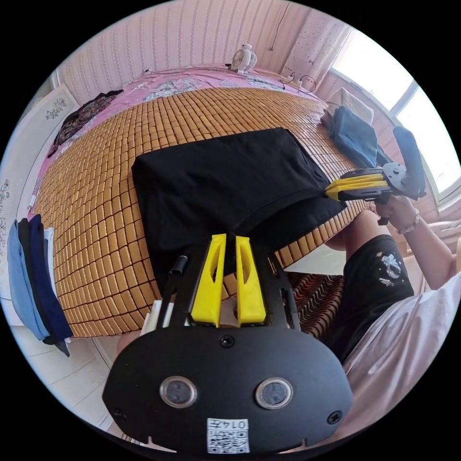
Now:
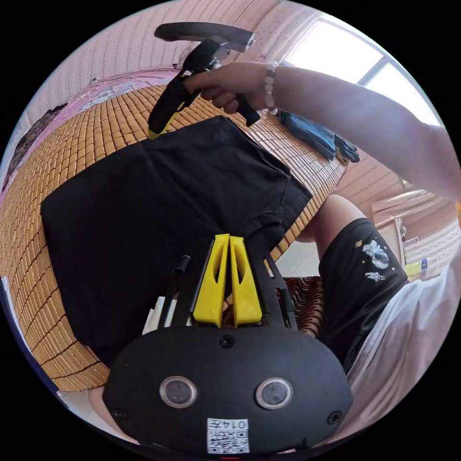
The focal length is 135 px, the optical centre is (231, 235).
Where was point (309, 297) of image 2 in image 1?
[330, 290]
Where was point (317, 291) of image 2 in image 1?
[338, 286]
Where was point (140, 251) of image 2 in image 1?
[223, 223]
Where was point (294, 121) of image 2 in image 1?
[341, 137]
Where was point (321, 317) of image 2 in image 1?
[338, 306]
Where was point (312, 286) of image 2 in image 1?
[335, 282]
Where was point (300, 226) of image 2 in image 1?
[334, 229]
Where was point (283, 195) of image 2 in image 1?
[324, 203]
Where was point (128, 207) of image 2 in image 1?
[216, 192]
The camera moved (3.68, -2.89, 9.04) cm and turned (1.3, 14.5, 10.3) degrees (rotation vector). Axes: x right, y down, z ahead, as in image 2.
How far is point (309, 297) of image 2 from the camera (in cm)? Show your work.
Match in image 1: (330, 290)
Lens distortion: too large to triangulate
Depth by eye ≈ 26.6 cm
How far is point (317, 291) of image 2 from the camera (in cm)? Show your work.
Match in image 1: (338, 286)
Lens distortion: too large to triangulate
Depth by eye ≈ 25.7 cm
